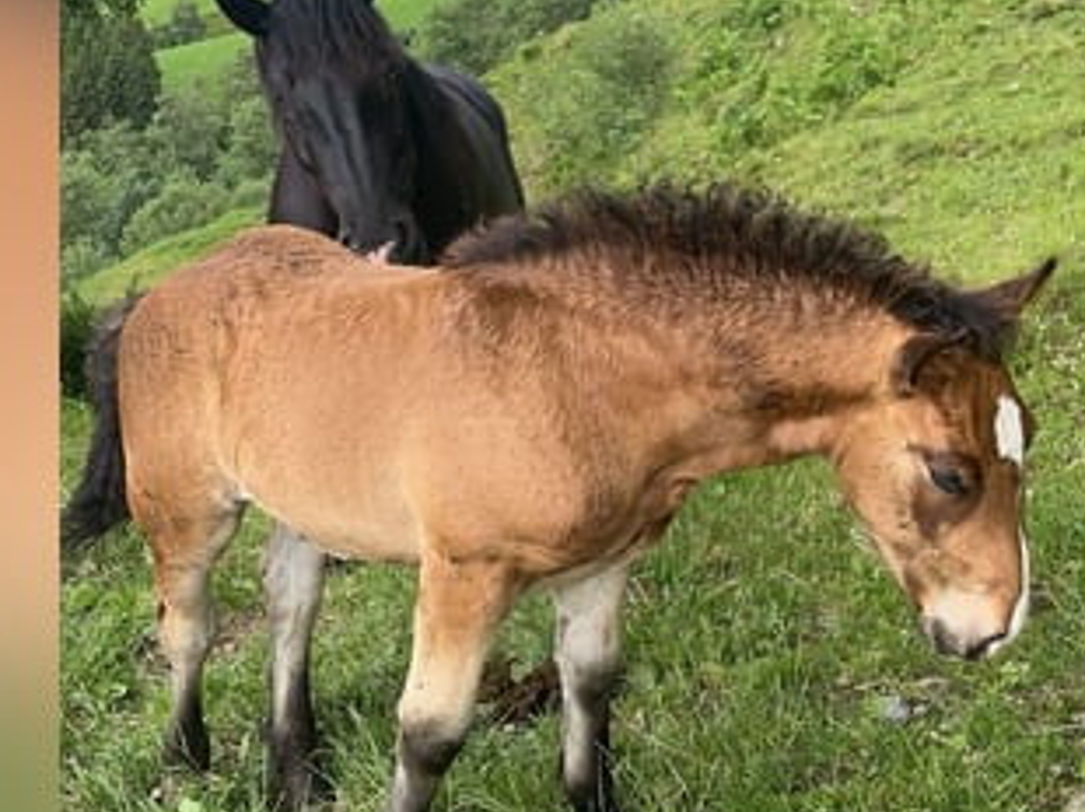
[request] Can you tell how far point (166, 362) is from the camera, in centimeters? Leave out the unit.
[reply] 285.4
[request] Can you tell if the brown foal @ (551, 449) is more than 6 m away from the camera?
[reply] Nope
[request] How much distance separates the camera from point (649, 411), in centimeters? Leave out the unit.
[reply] 239.3
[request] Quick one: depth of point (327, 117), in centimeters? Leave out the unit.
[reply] 321.8
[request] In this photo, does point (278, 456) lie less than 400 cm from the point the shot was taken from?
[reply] Yep
